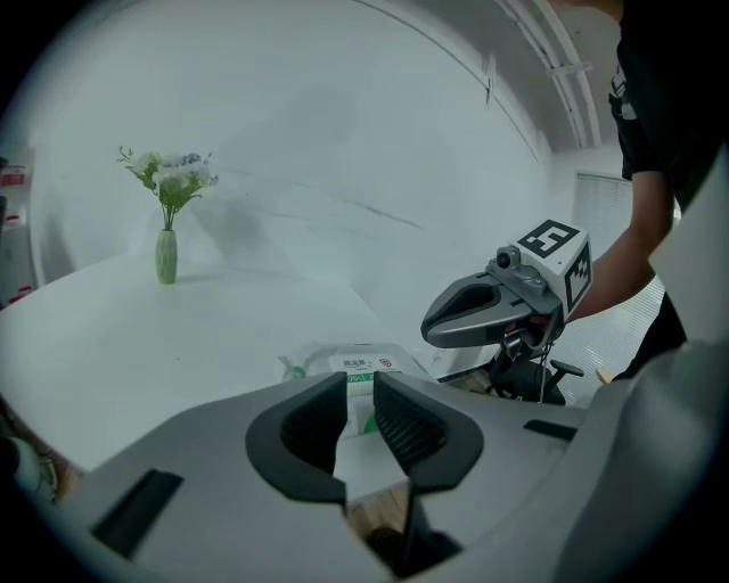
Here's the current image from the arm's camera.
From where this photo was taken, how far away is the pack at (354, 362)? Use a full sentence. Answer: The camera is separated from the pack at (354, 362) by 9.4 inches.
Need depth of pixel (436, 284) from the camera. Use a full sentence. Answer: In this image, the depth of pixel (436, 284) is roughly 39.4 inches.
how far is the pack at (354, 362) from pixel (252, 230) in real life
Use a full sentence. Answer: The estimated distance from the pack at (354, 362) to pixel (252, 230) is 23.1 inches.
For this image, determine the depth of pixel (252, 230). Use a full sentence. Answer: Pixel (252, 230) has a depth from the camera of 20.9 inches.
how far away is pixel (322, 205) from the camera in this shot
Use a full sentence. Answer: The range from the camera to pixel (322, 205) is 23.6 inches.
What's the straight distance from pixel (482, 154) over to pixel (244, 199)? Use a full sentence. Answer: Pixel (244, 199) lies at a distance from pixel (482, 154) of about 53.3 inches.
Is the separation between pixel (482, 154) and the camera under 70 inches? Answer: yes
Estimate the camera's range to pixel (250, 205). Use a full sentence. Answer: From the viewpoint of this photo, pixel (250, 205) is 19.6 inches away.
